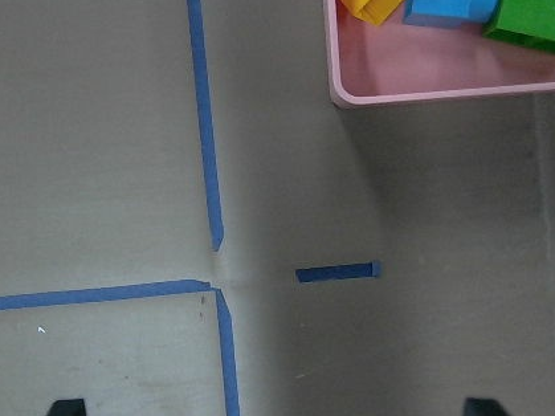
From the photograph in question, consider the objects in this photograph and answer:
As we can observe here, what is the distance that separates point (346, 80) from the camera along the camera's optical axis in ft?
1.47

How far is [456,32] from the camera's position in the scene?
452mm

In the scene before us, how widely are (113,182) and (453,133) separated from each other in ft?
0.83

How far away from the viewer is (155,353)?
0.46 meters

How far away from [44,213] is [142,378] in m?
0.14

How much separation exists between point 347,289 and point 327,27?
0.624 ft

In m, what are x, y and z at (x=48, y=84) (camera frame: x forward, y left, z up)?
(0.448, 0.172, 0.093)

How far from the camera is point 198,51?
1.472 ft

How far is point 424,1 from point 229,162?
173mm

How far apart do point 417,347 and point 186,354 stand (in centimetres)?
17.1

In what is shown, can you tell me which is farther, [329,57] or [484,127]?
[484,127]

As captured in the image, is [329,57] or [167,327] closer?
[329,57]

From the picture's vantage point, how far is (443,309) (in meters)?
0.46

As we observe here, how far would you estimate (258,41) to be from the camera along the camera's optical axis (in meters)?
0.45

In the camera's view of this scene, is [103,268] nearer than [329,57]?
No

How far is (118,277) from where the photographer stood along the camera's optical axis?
0.46m

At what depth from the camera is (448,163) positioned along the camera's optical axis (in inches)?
17.97

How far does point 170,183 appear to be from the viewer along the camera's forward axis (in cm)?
45.3

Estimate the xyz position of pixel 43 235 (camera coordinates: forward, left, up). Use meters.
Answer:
(0.453, 0.177, -0.021)

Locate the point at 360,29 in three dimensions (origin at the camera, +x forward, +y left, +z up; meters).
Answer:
(0.449, -0.060, 0.130)

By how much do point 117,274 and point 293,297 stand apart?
0.435 feet
